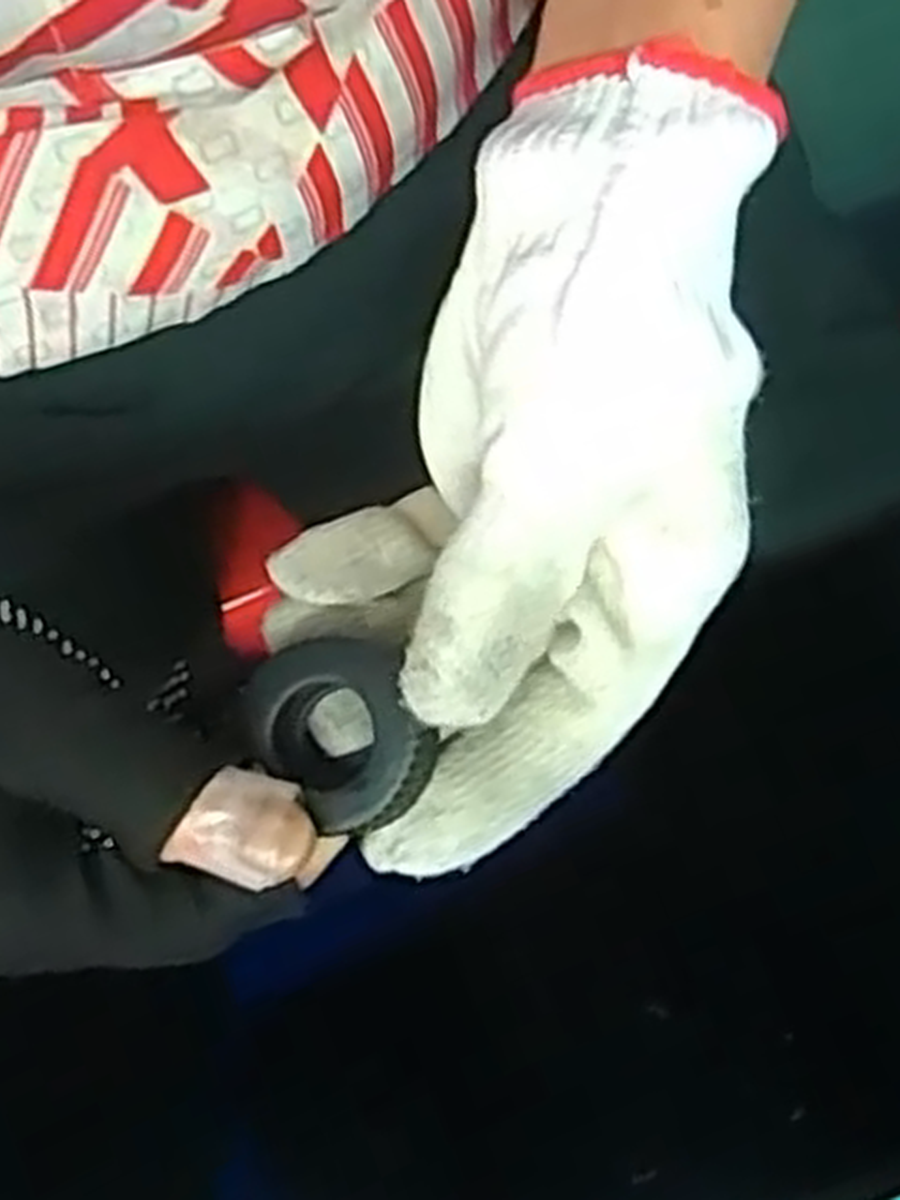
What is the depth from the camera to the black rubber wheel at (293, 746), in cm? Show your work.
Edge pixels: (300, 642), (382, 826)
Real size across the view ≈ 3.9 cm
Size in pixels = √((382 − 300)² + (826 − 642)²) = 201 px
Focal length ≈ 1320 px
Distance from the camera = focal length × real size / size in pixels = 1320 × 3.9 / 201 = 25.6 cm
